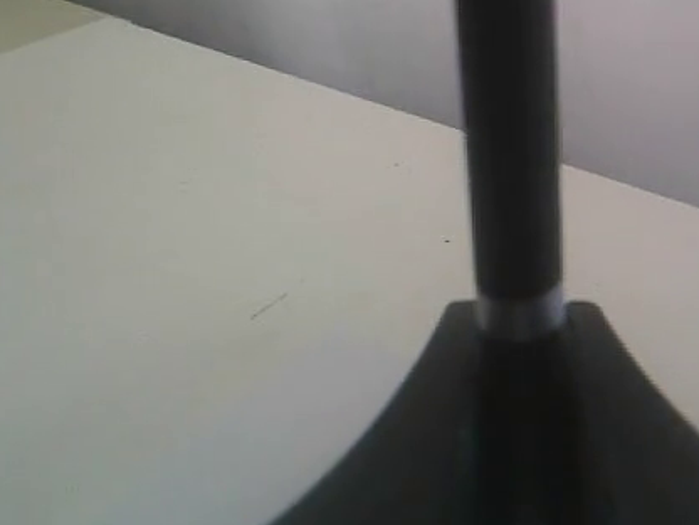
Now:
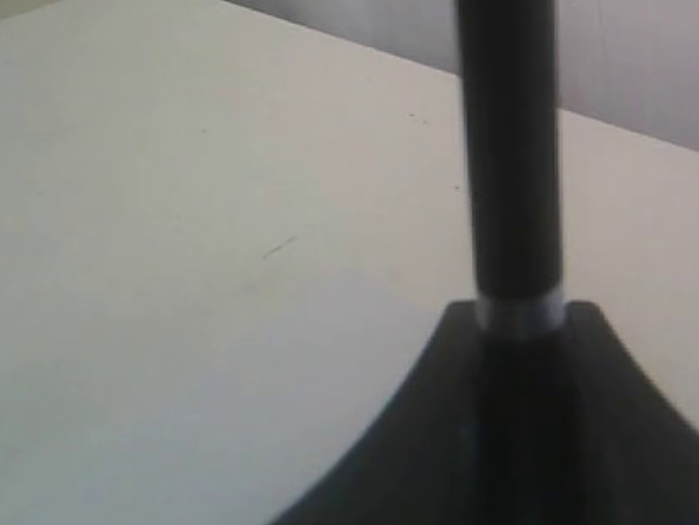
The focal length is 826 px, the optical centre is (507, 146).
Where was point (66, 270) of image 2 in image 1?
[49, 332]
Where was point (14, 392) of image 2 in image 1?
[2, 465]
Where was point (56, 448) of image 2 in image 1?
[49, 524]
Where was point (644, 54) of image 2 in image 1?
[626, 104]
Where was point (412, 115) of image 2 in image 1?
[397, 165]
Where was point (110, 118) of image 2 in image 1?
[86, 170]
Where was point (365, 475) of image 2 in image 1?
on the gripper
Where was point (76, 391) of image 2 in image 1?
[67, 462]
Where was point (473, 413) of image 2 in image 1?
on the gripper
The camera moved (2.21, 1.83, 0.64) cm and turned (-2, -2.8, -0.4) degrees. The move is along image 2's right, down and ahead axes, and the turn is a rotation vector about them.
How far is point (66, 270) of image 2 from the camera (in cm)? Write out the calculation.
Match in image 1: (49, 332)
Lens distortion: small
With the camera's turn undone = (49, 332) rotated by (2, 2.8, 0.4) degrees = (102, 295)
Disparity in x = 102 - 66 = 36 px
Pixels from centre = 102 - 507 = -405 px
Depth = (focal length · move right - pixels from centre · move ahead) / disparity = (826 · 2.21 - (-405) · 0.64) / 36 = (1825.46 - (-259.2)) / 36 = 2084.66 / 36 = 57.9 cm
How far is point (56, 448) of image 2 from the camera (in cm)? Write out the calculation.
Match in image 1: (49, 524)
Lens distortion: small
With the camera's turn undone = (49, 524) rotated by (2, 2.8, 0.4) degrees = (104, 478)
Disparity in x = 104 - 56 = 48 px
Pixels from centre = 104 - 507 = -403 px
Depth = (focal length · move right - pixels from centre · move ahead) / disparity = (826 · 2.21 - (-403) · 0.64) / 48 = (1825.46 - (-257.92)) / 48 = 2083.38 / 48 = 43.4 cm
